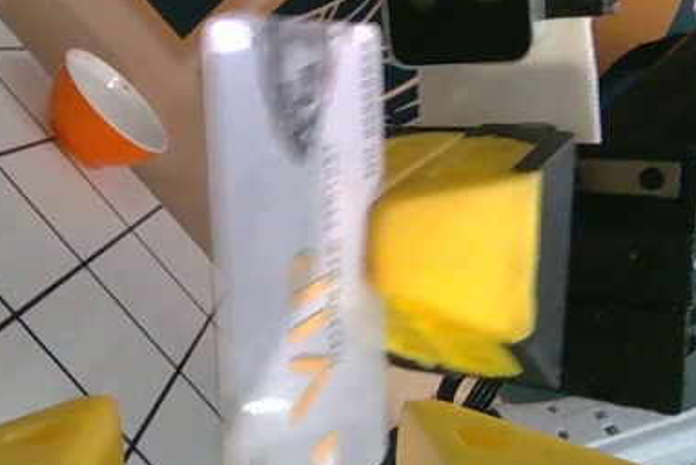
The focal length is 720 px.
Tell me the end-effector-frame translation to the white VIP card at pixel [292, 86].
right by 0.2 in, then up by 1.4 in, then forward by 1.3 in
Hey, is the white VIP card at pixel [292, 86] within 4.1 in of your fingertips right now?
yes
